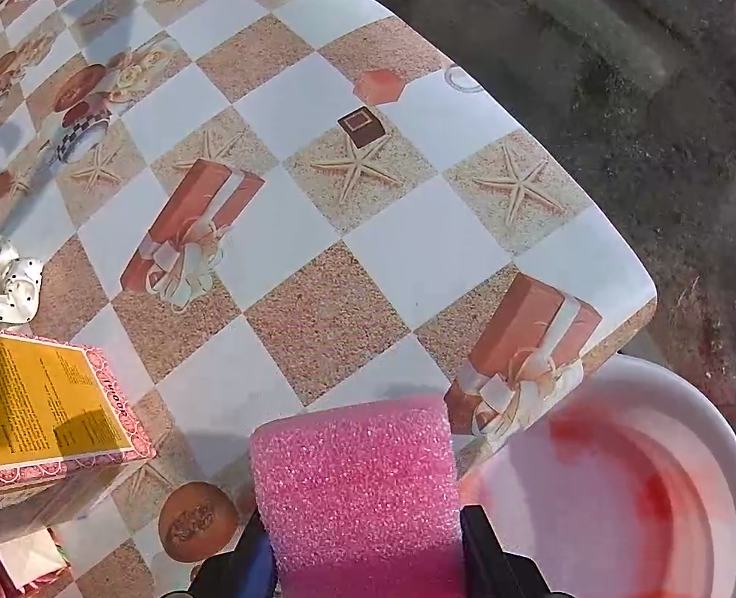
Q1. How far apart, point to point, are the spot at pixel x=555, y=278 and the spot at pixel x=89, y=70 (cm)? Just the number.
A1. 38.7

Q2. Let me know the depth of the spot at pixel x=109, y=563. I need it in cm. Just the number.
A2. 21.1

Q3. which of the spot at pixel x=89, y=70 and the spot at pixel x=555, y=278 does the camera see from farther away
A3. spot at pixel x=89, y=70

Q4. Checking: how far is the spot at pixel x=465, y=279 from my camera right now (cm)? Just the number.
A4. 23.7

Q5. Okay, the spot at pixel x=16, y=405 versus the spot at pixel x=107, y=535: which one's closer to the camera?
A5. spot at pixel x=16, y=405

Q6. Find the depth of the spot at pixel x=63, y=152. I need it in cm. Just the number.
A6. 28.5

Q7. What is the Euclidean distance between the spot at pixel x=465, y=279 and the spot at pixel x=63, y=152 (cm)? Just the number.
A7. 30.4

